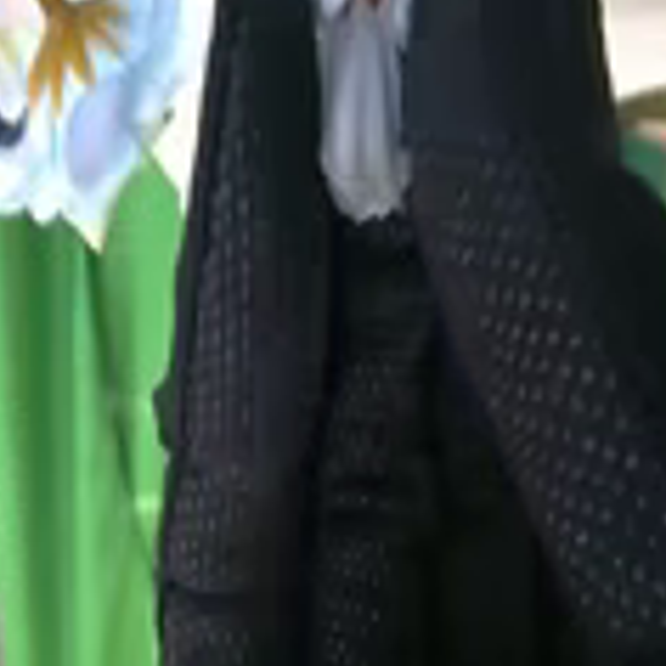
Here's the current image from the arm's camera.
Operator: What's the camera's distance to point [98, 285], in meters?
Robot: Its depth is about 1.31 metres.
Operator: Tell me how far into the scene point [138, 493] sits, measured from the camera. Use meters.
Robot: It's roughly 1.33 metres from the lens.
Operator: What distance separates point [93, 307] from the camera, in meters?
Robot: Maybe 1.32 metres.
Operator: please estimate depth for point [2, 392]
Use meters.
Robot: The camera is 1.30 metres from point [2, 392].
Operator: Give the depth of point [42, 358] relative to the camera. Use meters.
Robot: Around 1.32 metres.
